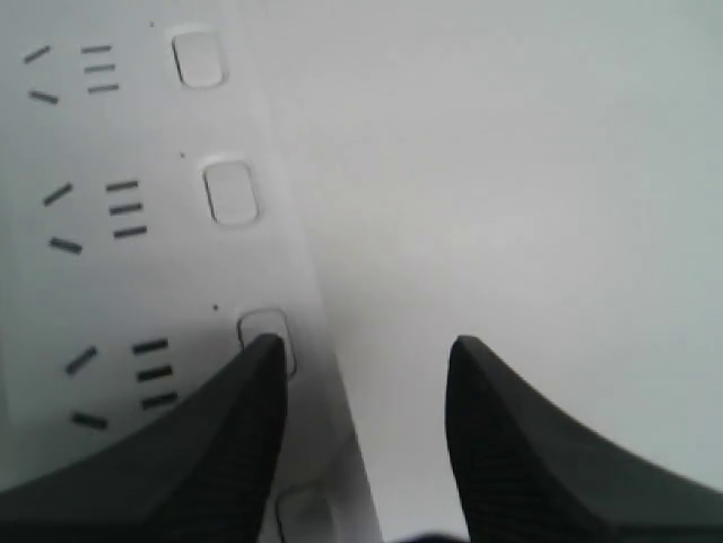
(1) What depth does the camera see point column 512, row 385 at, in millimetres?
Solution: 94 millimetres
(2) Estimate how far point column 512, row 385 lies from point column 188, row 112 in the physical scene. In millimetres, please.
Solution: 103 millimetres
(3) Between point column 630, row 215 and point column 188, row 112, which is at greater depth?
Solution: point column 630, row 215
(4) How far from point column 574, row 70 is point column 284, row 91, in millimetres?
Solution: 117 millimetres
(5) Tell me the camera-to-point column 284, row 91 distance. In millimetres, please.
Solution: 195 millimetres
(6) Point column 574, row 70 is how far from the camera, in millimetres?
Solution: 224 millimetres
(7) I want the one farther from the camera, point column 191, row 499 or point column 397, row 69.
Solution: point column 397, row 69
